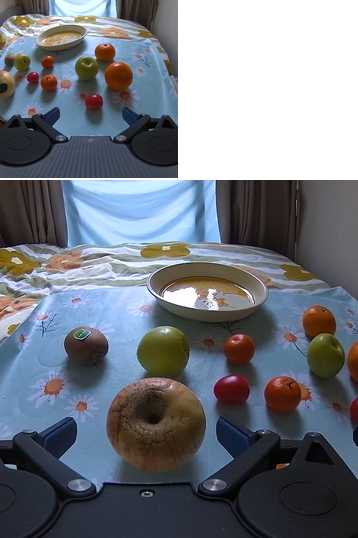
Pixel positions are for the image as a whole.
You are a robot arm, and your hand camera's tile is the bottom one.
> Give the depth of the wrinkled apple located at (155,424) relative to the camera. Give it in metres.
Approximately 0.149 m.
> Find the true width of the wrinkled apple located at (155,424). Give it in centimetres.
Somewhere near 6.9 cm.
